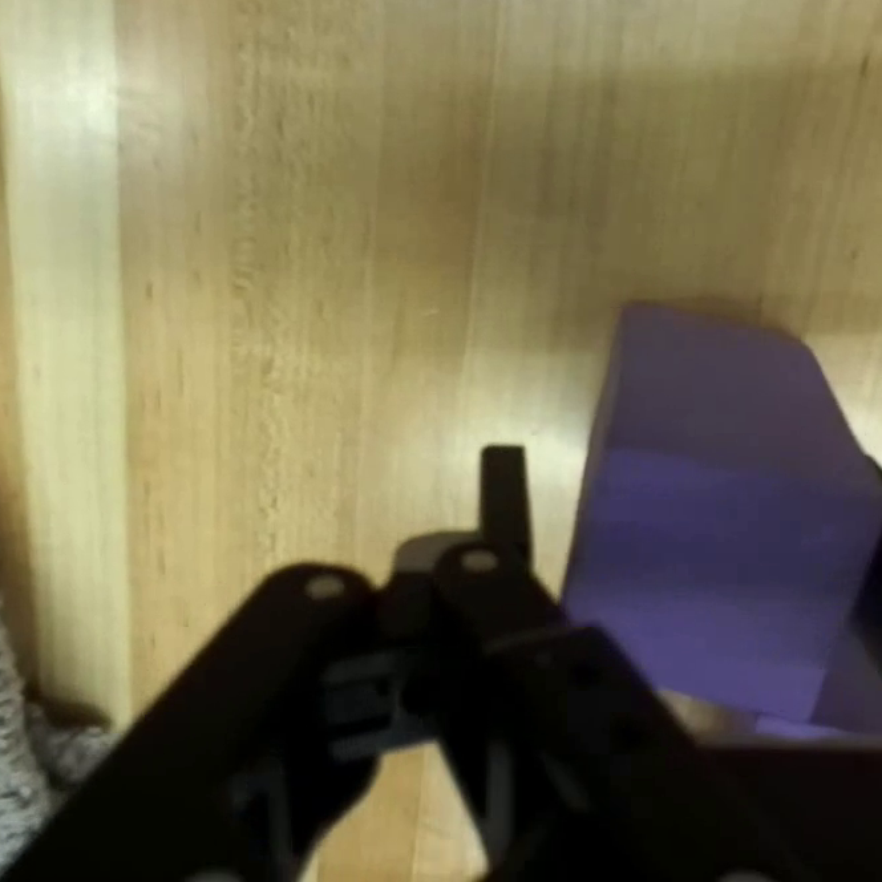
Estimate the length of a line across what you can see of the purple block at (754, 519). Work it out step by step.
Real span ≈ 3.9 cm
Endpoints: (584, 480), (873, 547)
Apparent span = √((873 − 584)² + (547 − 480)²) = 297 px
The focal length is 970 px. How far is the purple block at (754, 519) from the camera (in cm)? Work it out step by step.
Distance = focal length × real span ÷ apparent span = 970 × 3.9 ÷ 297 = 12.7 cm
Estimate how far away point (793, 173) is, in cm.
18.8
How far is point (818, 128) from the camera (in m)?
0.18
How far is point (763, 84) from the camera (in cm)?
18.4
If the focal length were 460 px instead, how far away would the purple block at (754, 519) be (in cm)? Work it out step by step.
Distance = focal length × real span ÷ apparent span = 460 × 3.9 ÷ 297 = 6.0 cm
